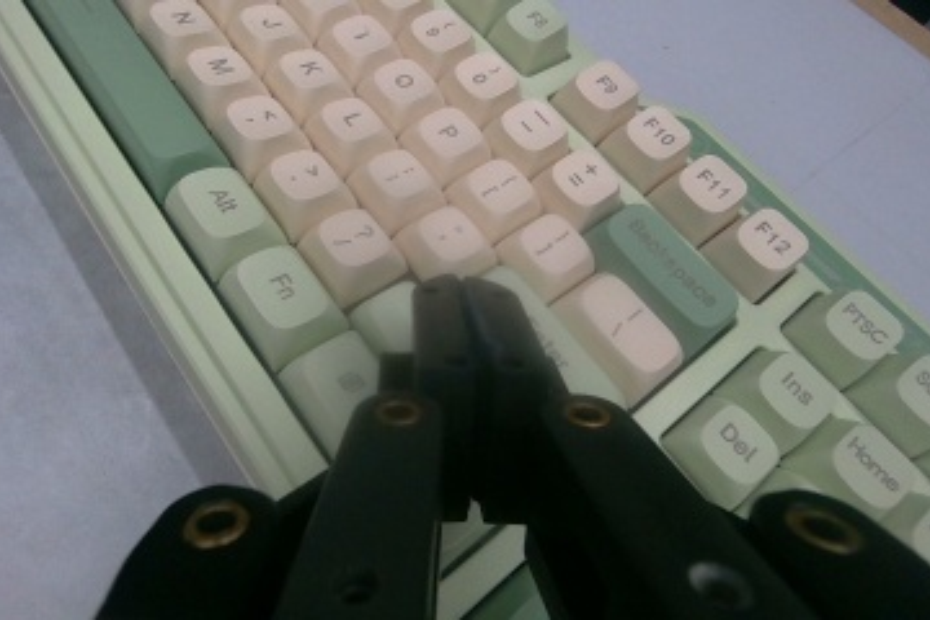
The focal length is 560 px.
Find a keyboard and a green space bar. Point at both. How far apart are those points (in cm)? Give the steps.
Keyboard: at (326, 151), depth ~ 13.1 cm
Green space bar: at (164, 140), depth ~ 12.0 cm
Offset in the image plane ~ 3.3 cm
Depth offset = 13.1 - 12.0 = 1.1 cm
Distance = sqrt(offset in the image plane**2 + depth offset**2) = sqrt(3.3**2 + 1.1**2) = 3.5 cm
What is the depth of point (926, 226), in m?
0.215
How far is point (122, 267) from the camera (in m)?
0.122
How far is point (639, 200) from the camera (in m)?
0.141
